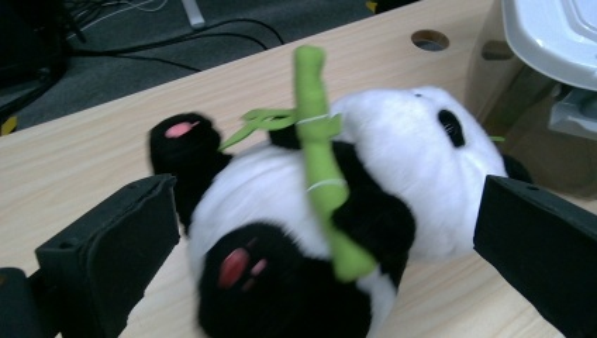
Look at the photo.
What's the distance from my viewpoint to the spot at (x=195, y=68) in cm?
Around 137.7 cm.

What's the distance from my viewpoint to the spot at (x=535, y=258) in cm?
Around 7.1 cm.

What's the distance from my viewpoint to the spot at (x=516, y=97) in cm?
Around 21.3 cm.

